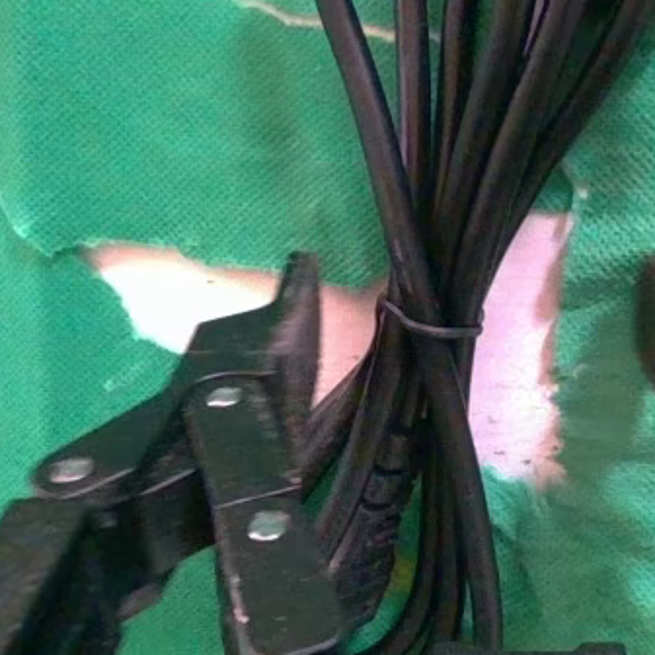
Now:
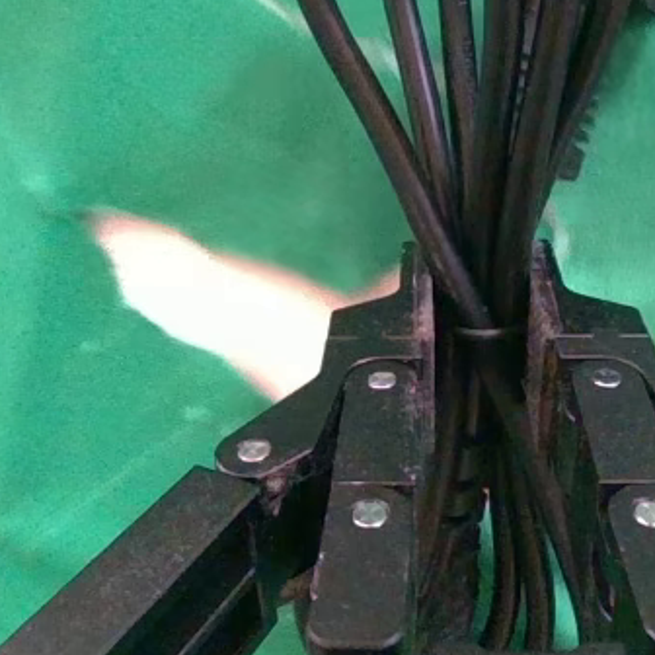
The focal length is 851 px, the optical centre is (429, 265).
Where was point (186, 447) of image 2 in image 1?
hidden
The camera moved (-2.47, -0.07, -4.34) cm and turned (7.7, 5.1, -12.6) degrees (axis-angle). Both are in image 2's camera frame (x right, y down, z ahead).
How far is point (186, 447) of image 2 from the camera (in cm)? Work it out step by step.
Same point in image 1: hidden, so can't triangulate
Depth ≈ 24.6 cm
